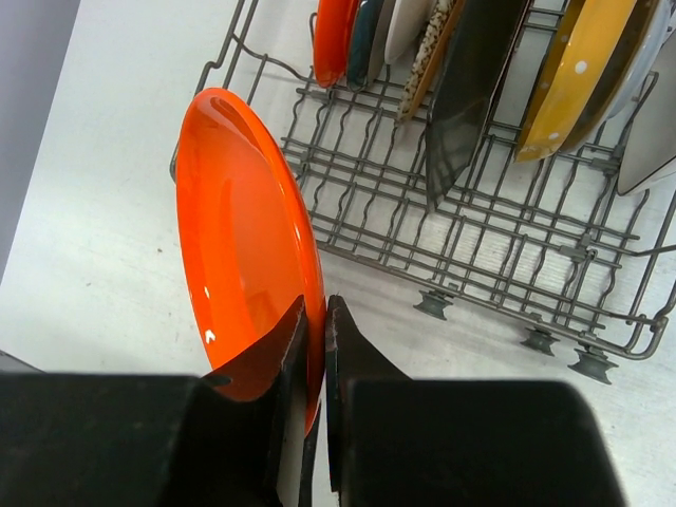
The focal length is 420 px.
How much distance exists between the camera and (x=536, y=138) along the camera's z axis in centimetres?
27.9

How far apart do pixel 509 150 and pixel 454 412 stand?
414mm

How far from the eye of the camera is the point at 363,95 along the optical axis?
0.447 m

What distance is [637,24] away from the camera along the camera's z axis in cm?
24.8

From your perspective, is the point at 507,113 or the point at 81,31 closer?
the point at 507,113

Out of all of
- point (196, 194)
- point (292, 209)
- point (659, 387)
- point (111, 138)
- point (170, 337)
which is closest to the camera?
point (292, 209)

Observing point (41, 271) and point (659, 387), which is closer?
point (659, 387)

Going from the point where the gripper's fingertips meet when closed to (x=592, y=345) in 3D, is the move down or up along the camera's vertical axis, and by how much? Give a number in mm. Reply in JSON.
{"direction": "down", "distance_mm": 45}

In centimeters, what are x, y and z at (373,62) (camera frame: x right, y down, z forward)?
(3.1, -17.6, 36.8)

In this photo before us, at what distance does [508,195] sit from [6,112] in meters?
0.680

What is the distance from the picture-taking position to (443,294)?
33.1cm

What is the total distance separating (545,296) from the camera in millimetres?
382

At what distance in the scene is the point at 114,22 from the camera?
22.12 inches

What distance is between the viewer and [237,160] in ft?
0.636

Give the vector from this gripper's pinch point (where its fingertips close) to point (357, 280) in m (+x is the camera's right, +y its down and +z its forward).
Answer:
(0.027, 0.006, 0.290)

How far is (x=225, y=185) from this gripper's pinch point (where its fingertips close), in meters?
0.094

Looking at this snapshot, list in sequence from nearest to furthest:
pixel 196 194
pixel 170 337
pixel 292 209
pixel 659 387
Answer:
1. pixel 292 209
2. pixel 196 194
3. pixel 659 387
4. pixel 170 337

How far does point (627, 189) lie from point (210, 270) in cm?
32.0

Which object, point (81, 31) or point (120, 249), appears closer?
point (120, 249)

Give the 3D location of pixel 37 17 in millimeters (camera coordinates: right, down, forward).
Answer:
(-430, -346, 586)

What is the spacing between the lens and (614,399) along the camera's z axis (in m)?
0.363

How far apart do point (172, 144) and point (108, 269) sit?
0.185 metres

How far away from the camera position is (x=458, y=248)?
1.337 feet

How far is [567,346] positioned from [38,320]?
2.153 feet

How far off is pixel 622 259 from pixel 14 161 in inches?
31.09

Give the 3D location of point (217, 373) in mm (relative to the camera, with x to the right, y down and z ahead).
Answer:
(-22, 21, 77)

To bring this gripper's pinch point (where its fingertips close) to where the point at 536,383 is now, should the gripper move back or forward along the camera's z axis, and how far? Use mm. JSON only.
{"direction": "back", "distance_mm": 114}
